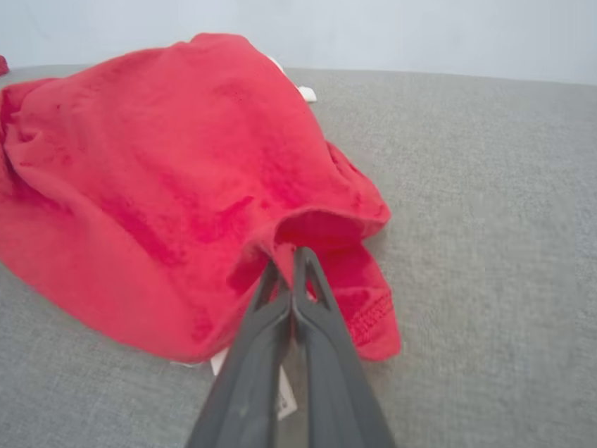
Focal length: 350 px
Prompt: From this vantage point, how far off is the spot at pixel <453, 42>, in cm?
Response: 50.3cm

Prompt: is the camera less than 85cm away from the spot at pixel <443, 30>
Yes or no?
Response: yes

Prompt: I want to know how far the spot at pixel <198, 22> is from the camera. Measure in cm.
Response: 59.8cm

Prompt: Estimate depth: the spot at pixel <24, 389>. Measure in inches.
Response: 5.8in

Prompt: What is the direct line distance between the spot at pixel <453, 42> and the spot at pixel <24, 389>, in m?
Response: 0.595m

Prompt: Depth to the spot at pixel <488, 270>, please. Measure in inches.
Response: 6.4in

